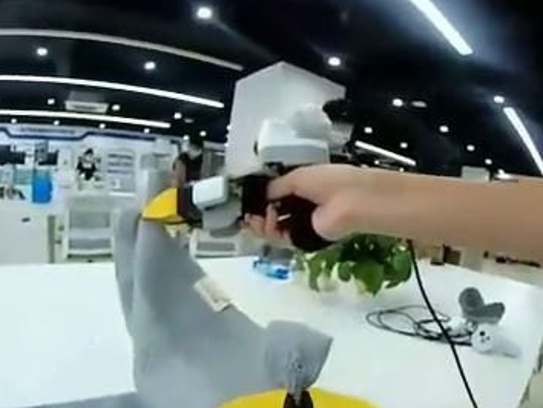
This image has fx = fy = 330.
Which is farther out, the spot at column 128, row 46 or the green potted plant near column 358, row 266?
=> spot at column 128, row 46
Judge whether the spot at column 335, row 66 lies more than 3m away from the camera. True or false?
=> True.
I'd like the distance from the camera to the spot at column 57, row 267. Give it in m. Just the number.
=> 0.910
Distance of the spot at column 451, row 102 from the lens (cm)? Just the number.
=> 419.0
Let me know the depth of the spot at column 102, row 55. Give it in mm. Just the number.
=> 3979
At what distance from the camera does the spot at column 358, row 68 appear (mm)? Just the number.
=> 3995
